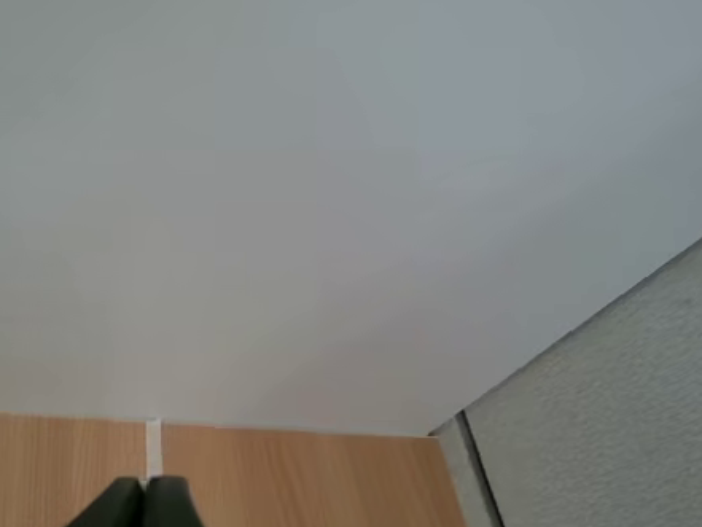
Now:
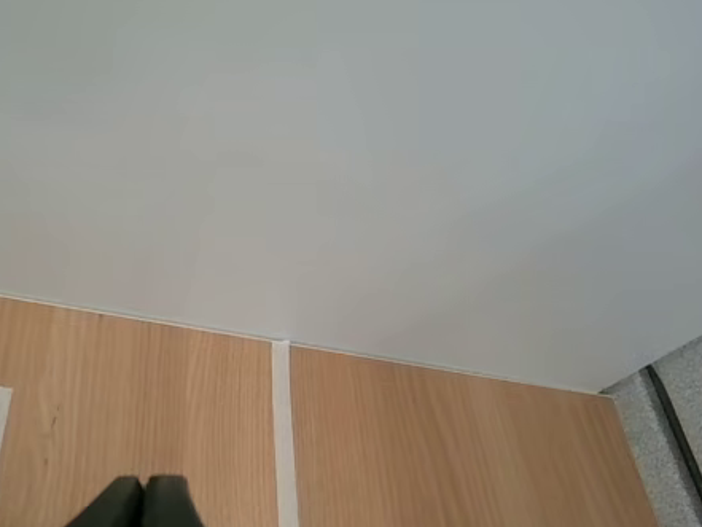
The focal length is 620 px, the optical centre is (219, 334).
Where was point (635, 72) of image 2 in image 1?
[368, 239]
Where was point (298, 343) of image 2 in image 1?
[169, 420]
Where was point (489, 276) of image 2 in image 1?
[309, 364]
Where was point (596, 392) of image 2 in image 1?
[424, 435]
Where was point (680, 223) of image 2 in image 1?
[440, 322]
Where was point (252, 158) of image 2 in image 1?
[99, 303]
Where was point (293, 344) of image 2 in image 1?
[164, 422]
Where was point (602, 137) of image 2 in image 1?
[361, 276]
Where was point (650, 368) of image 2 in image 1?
[463, 413]
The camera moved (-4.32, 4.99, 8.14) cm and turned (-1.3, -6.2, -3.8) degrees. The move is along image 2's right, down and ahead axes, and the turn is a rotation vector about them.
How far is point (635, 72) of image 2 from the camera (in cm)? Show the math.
Same point in image 1: (368, 239)
Lens distortion: too large to triangulate
Depth by eye ≈ 23.6 cm
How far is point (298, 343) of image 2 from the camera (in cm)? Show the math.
Same point in image 1: (169, 420)
Lens distortion: small
Corrected for the turn = (169, 420) rotated by (1.3, 6.2, 3.8) degrees = (231, 404)
Shift in x = 231 - 298 = -67 px
Pixels from centre = 231 - 219 = 12 px
Depth = (focal length · move right - pixels from centre · move ahead) / shift = (620 · (-4.32) - 12 · 8.14) / (-67) = (-2678.4 - 97.68) / (-67) = -2776.08 / (-67) = 41.4 cm
